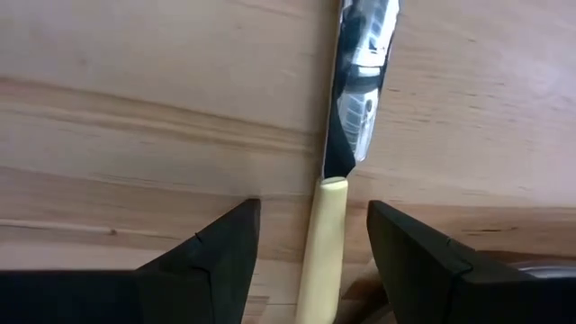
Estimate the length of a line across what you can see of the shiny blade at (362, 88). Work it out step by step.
Actual size ≈ 1.3 cm
Endpoints: (332, 85), (381, 91)
Size in the image = √((381 - 332)² + (91 - 85)²) = 49 px
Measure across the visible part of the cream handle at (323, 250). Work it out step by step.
Actual size ≈ 1.4 cm
Endpoints: (305, 248), (342, 253)
Size in the image = √((342 - 305)² + (253 - 248)²) = 37 px
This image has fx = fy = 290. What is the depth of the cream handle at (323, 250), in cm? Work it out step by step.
Depth = focal length × actual size / size in the image = 290 × 1.4 / 37 = 11.0 cm
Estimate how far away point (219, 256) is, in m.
0.066
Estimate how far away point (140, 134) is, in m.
0.079
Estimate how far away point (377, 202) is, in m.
0.102
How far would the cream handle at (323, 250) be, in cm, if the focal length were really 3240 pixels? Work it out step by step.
Depth = focal length × actual size / size in the image = 3240 × 1.4 / 37 = 122.6 cm
